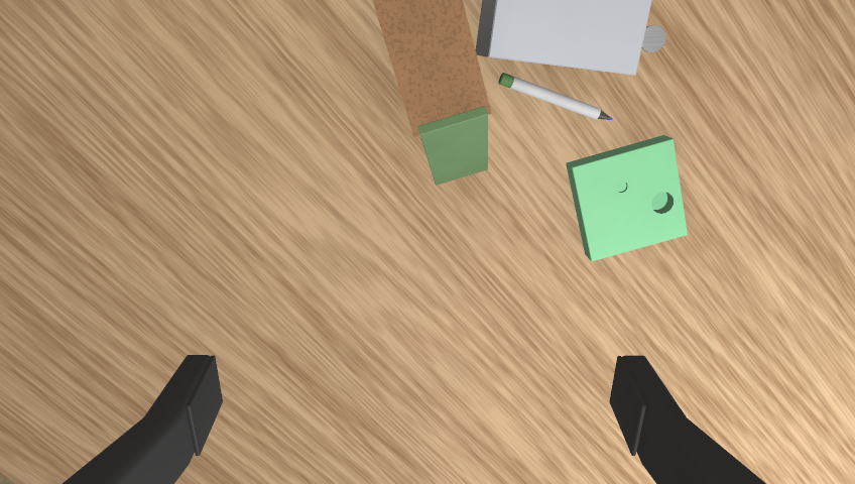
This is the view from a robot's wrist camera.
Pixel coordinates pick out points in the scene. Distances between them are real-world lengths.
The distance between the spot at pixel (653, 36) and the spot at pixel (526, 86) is 11 centimeters.
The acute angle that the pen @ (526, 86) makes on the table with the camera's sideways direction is 19 degrees.
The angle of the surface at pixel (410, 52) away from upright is 90 degrees.
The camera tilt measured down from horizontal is 71 degrees.
